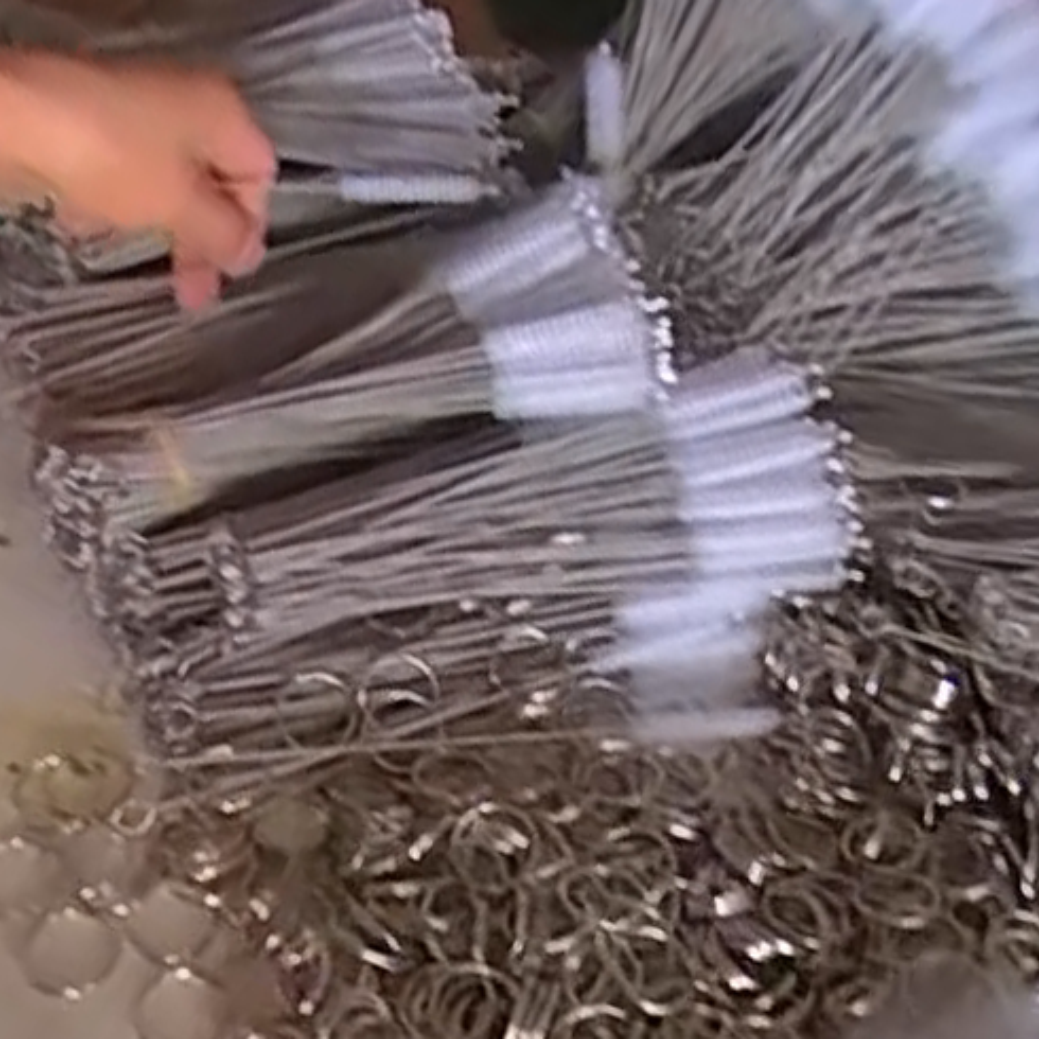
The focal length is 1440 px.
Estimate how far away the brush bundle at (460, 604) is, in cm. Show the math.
Edges: (150, 714), (849, 506)
True size ≈ 23.4 cm
Size in the image = √((849 - 150)² + (714 - 506)²) = 729 px
Depth = focal length × true size / size in the image = 1440 × 23.4 / 729 = 46.2 cm
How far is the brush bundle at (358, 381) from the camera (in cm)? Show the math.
Edges: (65, 436), (627, 276)
True size ≈ 19.8 cm
Size in the image = √((627 - 65)² + (436 - 276)²) = 584 px
Depth = focal length × true size / size in the image = 1440 × 19.8 / 584 = 48.8 cm
